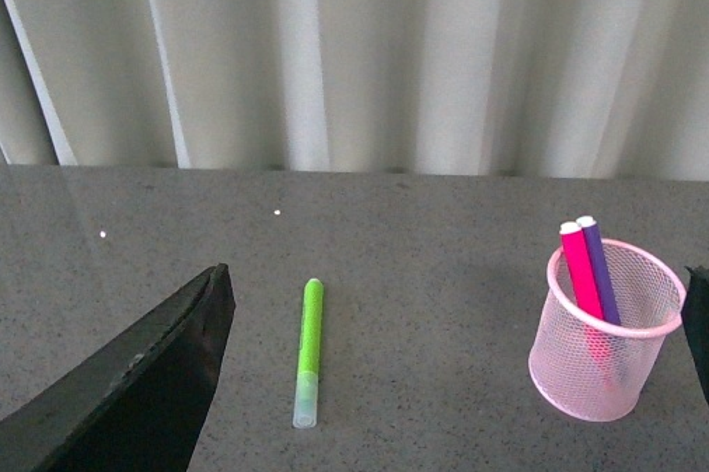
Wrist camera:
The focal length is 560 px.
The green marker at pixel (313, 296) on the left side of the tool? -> Yes.
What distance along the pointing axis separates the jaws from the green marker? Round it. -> 11 in.
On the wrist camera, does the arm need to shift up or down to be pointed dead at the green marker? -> Down.
